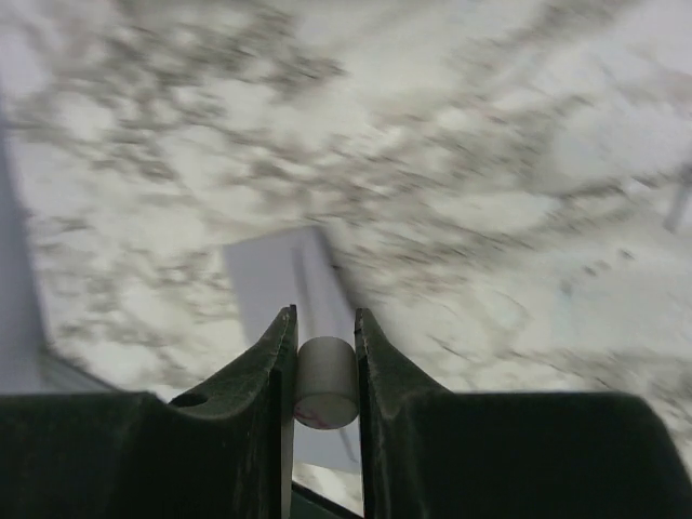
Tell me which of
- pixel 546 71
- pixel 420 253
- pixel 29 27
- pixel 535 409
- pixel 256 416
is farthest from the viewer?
pixel 29 27

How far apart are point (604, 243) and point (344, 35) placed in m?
0.21

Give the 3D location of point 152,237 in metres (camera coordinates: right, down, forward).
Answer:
(-0.212, -0.027, 0.454)

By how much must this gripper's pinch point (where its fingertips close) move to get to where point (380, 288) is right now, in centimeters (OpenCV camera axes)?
(2.9, 0.0, 16.9)

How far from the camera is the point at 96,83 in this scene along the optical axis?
0.44 meters

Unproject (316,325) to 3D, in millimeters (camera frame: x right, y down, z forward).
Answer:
(-28, 54, 360)

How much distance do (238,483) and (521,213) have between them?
0.23 meters

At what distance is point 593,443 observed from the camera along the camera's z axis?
32 millimetres

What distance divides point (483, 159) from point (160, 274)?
36.3 cm

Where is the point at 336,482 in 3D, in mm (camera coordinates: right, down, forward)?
(-12, 207, 395)

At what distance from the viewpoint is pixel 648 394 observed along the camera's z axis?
0.24 meters

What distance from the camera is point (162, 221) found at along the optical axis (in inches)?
17.28

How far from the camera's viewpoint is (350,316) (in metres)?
0.34

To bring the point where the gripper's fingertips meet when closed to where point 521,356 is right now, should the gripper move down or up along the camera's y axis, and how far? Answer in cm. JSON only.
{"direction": "down", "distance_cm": 4.1}

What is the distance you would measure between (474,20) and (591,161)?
105 millimetres

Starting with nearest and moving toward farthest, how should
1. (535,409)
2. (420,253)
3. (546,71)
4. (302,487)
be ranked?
(535,409) < (546,71) < (420,253) < (302,487)

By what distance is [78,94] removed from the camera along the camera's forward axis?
1.527 ft

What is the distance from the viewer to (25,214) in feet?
1.99

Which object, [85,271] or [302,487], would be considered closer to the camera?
[302,487]

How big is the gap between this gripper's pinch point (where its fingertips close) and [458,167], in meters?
0.16

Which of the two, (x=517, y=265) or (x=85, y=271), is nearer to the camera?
(x=517, y=265)

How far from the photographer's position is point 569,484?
30 mm

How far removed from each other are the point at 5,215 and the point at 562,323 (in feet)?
2.47

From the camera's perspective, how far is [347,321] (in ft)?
1.12

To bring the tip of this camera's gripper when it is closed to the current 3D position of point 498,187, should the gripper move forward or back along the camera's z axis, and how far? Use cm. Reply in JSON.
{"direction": "forward", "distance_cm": 10.8}

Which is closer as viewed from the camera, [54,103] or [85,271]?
[54,103]

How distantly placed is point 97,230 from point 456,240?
44.2 cm
